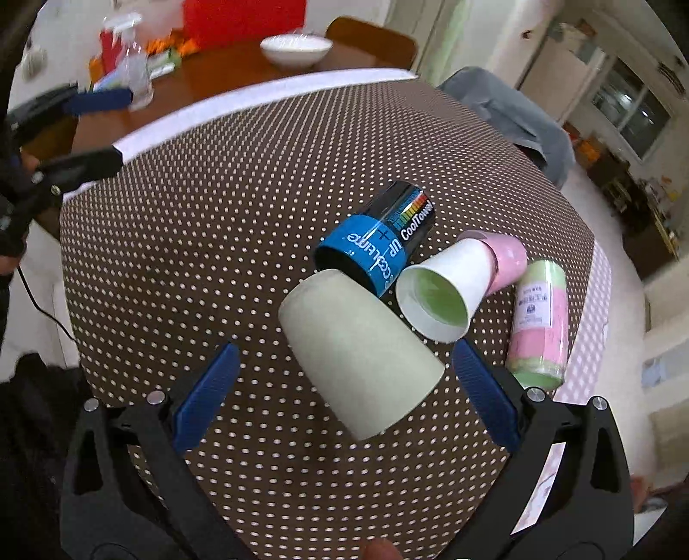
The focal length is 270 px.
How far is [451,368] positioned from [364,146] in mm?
293

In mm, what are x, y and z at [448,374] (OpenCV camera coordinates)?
(91, 93, 209)

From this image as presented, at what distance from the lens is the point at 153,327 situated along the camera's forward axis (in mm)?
180

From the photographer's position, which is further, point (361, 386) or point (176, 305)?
point (176, 305)

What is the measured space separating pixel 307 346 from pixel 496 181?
15.82 inches

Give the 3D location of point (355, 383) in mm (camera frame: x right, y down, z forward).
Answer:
(5, 53, 115)

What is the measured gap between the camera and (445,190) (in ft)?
1.059

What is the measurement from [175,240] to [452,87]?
3.116 ft

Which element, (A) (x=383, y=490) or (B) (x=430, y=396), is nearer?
(A) (x=383, y=490)

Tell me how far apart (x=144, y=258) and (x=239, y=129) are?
0.724ft

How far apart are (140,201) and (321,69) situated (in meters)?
0.475

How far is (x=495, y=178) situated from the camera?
1.220 feet

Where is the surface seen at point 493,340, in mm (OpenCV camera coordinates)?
(150, 73, 232)

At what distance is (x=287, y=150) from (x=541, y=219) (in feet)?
1.342

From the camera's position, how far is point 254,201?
259mm

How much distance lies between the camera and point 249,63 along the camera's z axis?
45.6 cm

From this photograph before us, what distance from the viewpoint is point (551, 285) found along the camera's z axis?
8.68 inches

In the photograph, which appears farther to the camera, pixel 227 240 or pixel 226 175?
pixel 226 175

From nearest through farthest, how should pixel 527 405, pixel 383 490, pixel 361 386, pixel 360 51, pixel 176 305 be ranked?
pixel 527 405, pixel 361 386, pixel 383 490, pixel 176 305, pixel 360 51

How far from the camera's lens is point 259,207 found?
0.839ft

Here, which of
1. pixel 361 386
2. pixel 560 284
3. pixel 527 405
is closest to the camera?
pixel 527 405

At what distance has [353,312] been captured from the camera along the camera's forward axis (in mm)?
132

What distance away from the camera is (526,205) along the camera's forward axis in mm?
358
